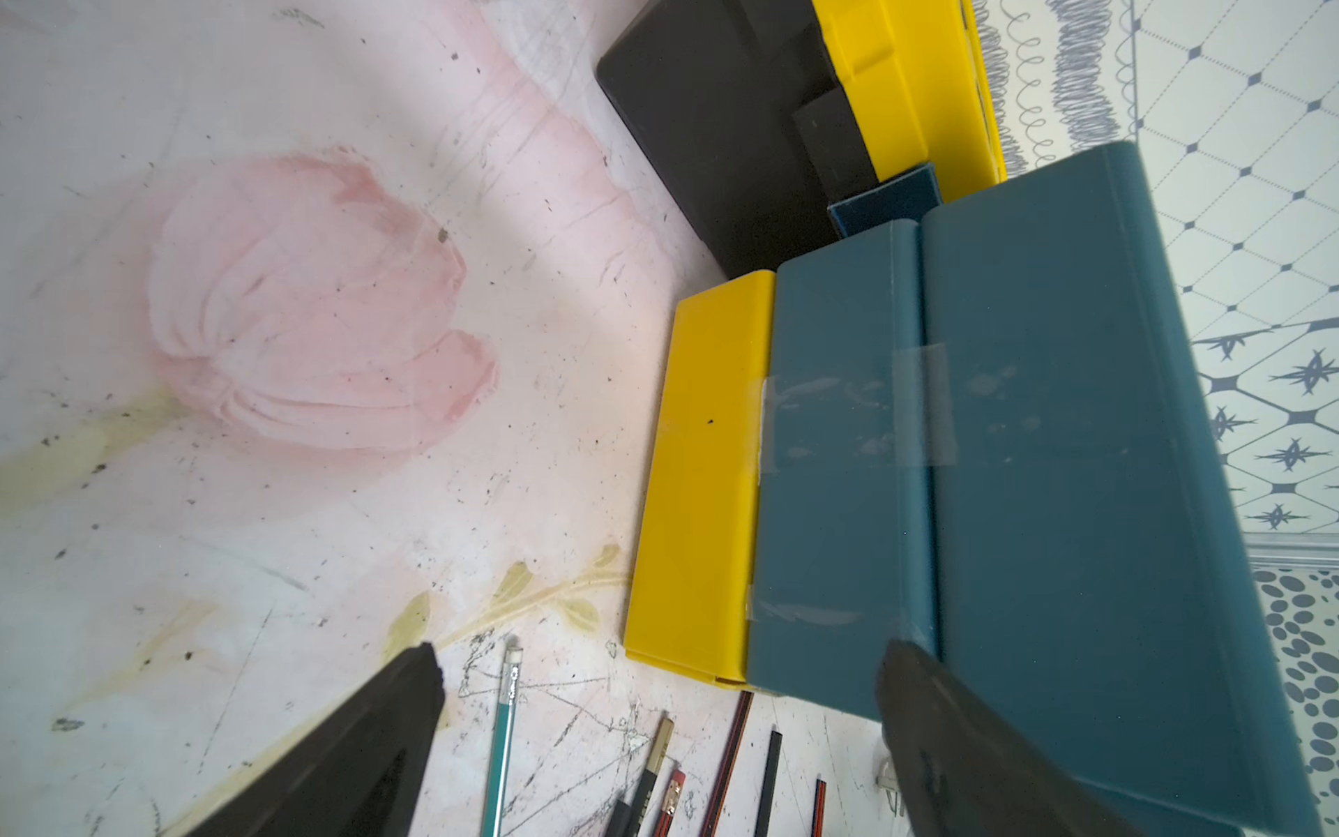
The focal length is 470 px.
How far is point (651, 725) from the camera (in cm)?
26.3
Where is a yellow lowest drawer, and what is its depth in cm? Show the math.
Location: (685, 635)
Endpoints: (683, 674), (713, 288)
Size in pixels = sqrt((713 - 683)**2 + (674 - 288)**2) = 387 px
Actual size ~ 20.2 cm
Depth = focal length * actual size / size in pixels = 470 * 20.2 / 387 = 24.5 cm
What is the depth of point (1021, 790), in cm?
6.1
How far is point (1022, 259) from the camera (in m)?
0.184
